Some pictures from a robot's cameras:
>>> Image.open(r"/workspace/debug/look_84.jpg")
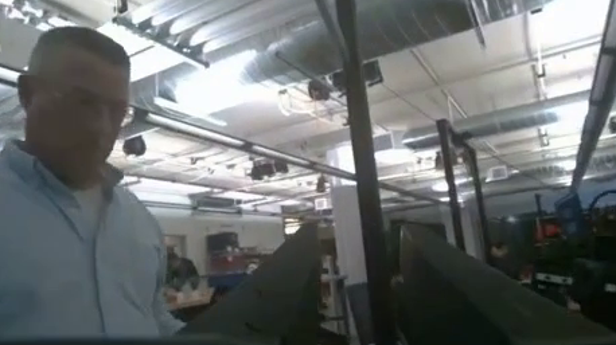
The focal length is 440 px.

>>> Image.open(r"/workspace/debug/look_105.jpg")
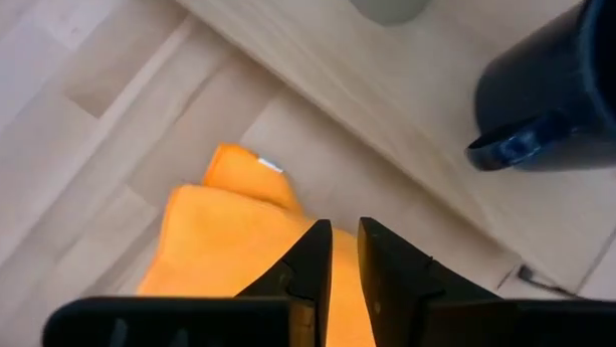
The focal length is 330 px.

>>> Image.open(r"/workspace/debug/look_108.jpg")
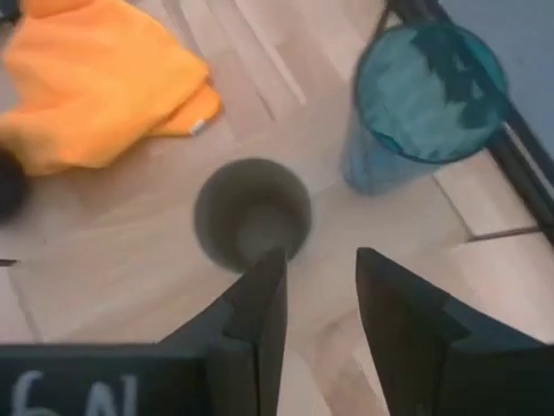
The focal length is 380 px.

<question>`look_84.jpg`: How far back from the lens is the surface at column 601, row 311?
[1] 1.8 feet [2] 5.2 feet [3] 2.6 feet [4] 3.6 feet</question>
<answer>[1]</answer>
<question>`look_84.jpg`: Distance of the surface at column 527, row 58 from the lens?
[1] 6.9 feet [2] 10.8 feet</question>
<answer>[2]</answer>
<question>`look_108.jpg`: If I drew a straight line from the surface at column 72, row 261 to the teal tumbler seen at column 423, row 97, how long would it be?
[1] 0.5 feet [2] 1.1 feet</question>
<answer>[2]</answer>
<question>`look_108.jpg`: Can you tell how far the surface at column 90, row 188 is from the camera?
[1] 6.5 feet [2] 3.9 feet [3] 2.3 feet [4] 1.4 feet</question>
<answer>[4]</answer>
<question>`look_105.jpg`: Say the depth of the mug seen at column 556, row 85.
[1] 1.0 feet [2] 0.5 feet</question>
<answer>[2]</answer>
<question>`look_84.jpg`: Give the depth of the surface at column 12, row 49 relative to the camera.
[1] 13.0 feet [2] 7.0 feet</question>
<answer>[2]</answer>
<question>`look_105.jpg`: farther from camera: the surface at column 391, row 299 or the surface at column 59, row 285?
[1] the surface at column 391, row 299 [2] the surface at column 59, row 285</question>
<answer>[2]</answer>
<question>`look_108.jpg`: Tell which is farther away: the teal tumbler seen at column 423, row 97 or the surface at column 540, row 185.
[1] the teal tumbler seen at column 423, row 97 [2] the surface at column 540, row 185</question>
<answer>[2]</answer>
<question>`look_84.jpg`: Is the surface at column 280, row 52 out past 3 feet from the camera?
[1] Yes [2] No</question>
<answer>[1]</answer>
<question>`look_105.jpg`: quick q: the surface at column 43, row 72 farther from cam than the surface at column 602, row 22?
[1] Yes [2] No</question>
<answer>[1]</answer>
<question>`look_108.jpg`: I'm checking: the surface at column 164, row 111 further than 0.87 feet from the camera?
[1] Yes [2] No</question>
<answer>[1]</answer>
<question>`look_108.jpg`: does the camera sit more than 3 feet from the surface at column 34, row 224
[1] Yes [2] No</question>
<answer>[2]</answer>
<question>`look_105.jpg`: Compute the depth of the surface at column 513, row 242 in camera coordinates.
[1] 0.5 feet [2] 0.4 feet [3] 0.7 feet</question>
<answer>[3]</answer>
